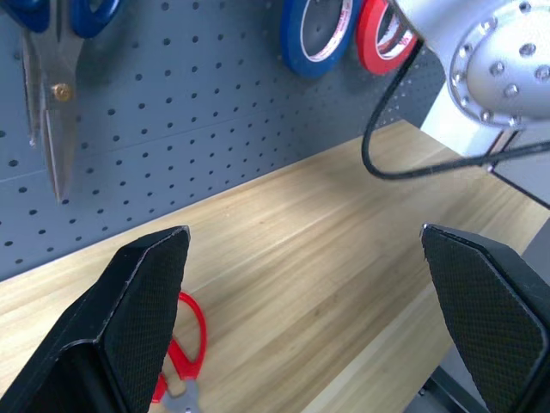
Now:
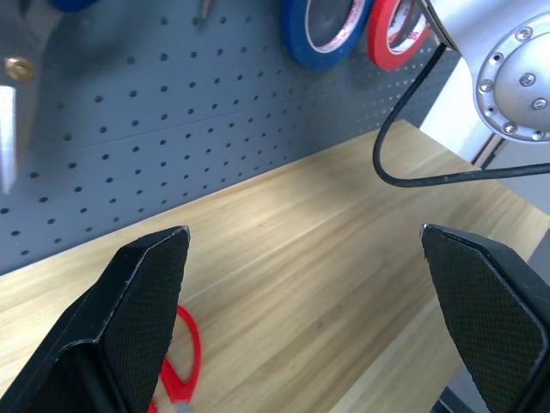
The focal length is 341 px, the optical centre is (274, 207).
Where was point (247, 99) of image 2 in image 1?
[246, 106]
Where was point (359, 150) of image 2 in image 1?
[357, 150]
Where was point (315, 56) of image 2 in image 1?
[310, 65]
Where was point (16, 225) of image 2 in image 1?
[43, 225]
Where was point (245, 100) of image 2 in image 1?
[244, 107]
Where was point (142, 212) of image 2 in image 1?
[152, 213]
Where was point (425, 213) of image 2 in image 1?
[422, 209]
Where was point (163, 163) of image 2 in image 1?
[171, 167]
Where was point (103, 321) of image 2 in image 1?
on the gripper
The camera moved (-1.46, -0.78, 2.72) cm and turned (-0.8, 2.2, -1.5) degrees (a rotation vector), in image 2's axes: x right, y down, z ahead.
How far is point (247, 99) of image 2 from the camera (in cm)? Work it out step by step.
Match in image 1: (246, 106)
Lens distortion: small
Corrected for the turn = (246, 106) rotated by (0.8, -2.2, 1.5) degrees = (235, 100)
Shift in x = 235 - 247 = -12 px
Pixels from centre = 235 - 274 = -39 px
Depth = (focal length · move right - pixels from centre · move ahead) / shift = (341 · (-1.46) - (-39) · 2.72) / (-12) = (-497.86 - (-106.08)) / (-12) = -391.78 / (-12) = 32.6 cm
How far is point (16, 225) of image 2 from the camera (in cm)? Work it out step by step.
Match in image 1: (43, 225)
Lens distortion: small
Corrected for the turn = (43, 225) rotated by (0.8, -2.2, 1.5) degrees = (23, 214)
Shift in y = 214 - 225 = -11 px
Pixels from centre = 214 - 207 = 7 px
Depth = (focal length · move down - pixels from centre · move ahead) / shift = (341 · (-0.78) - 7 · 2.72) / (-11) = (-265.98 - 19.04) / (-11) = -285.02 / (-11) = 25.9 cm
